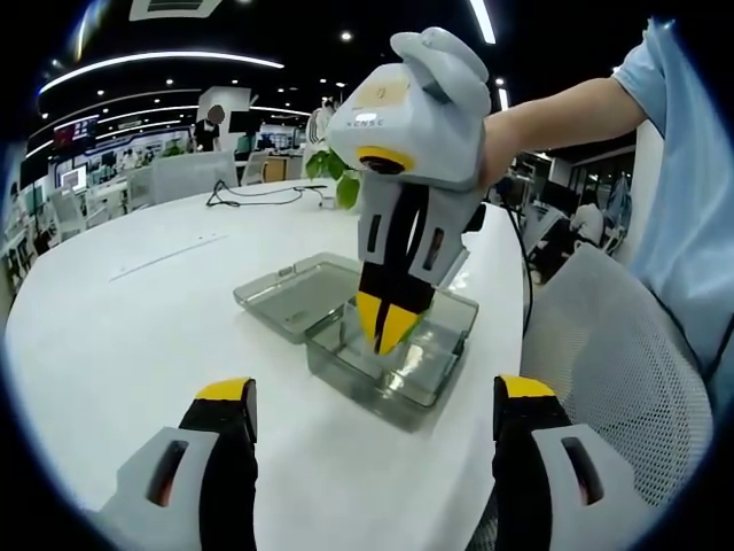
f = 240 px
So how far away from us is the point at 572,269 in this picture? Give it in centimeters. 28.1cm
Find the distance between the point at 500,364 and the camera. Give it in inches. 9.4in
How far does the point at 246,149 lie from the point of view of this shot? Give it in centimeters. 299.9cm
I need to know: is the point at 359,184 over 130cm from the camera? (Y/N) N
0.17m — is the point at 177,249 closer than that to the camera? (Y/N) N
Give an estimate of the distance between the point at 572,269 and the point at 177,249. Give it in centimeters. 70.7cm
